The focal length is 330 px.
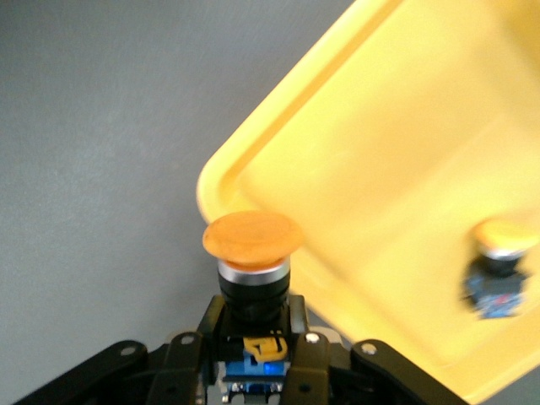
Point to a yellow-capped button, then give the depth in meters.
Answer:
(252, 236), 0.126 meters

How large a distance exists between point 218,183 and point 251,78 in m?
0.079

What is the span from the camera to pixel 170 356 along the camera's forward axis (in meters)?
0.106

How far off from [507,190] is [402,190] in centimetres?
8.7

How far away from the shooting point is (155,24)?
0.220 meters

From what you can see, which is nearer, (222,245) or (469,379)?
(222,245)

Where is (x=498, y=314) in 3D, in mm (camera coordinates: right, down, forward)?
(189, 93, 271)

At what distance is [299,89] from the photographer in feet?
0.669

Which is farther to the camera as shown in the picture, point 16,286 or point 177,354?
point 16,286

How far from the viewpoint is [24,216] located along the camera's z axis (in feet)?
0.861

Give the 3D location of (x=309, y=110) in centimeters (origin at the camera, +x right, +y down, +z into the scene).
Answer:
(2.7, -6.8, 24.0)

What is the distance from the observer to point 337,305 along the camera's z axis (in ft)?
0.865

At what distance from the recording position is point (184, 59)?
0.228 meters

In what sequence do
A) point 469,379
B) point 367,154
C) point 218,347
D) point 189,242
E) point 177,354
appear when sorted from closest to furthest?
point 177,354 → point 218,347 → point 367,154 → point 189,242 → point 469,379

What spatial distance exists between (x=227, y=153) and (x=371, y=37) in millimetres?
129

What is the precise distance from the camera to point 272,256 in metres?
0.118

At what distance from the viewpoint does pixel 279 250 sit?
0.120 m

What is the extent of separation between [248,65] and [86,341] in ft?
0.938
